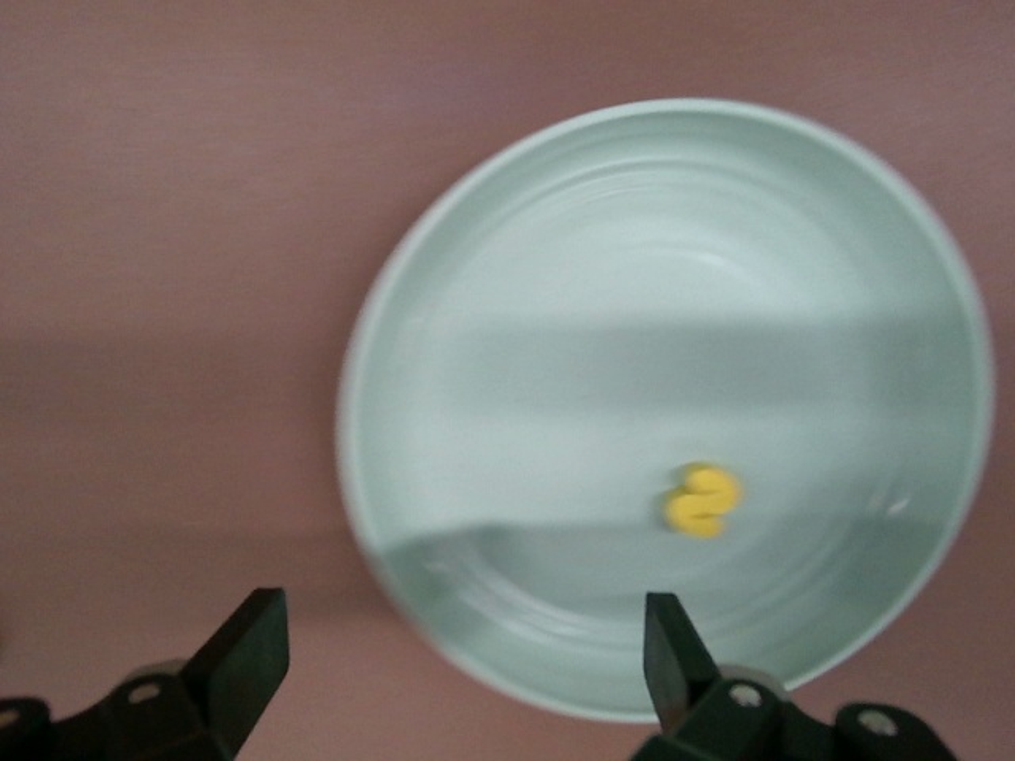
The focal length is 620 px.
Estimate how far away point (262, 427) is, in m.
0.211
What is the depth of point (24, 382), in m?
0.206
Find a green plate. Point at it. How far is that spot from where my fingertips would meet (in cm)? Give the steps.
Where the fingertips would meet: pixel (471, 606), depth ≈ 16.4 cm
Green plate: pixel (635, 317), depth ≈ 20.0 cm
Ahead = object depth - fingertip depth = 20.0 - 16.4 = 3.6 cm
Right of the fingertips ≈ 5.1 cm
Down from the fingertips ≈ -8.1 cm
Distance = sqrt(ahead^2 + right^2 + down^2) = sqrt(3.6^2 + 5.1^2 + (-8.1)^2) = 10.2 cm
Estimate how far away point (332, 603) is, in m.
0.226
